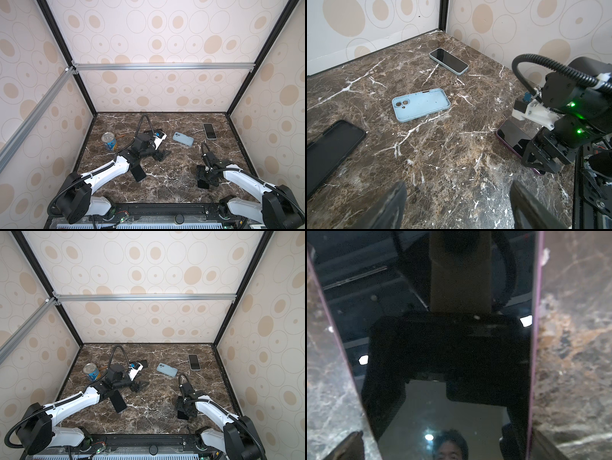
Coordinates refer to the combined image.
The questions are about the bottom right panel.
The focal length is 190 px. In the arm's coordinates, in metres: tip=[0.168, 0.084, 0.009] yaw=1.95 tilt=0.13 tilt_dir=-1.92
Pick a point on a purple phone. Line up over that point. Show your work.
Purple phone: pixel (422, 279)
Where the gripper would land: (443, 436)
Gap right in the picture ≈ -0.007 m
Gap up in the picture ≈ 0.072 m
Picture right, in the arm's axes = (cos(yaw), sin(yaw)) = (cos(1.95), sin(1.95)) = (-0.370, 0.929)
Picture up, in the arm's axes = (-sin(yaw), cos(yaw)) = (-0.929, -0.370)
Move = gap right * picture right + gap up * picture up = -0.007 * (-0.370, 0.929) + 0.072 * (-0.929, -0.370) = (-0.064, -0.033) m
Target = tip + move = (0.168, 0.084) + (-0.064, -0.033) = (0.104, 0.051) m
Distance to move = sqrt((-0.064)^2 + (-0.033)^2) = 0.072 m
Lined up to begin with (within 0.02 m)? 0.072 >= 0.02, so no
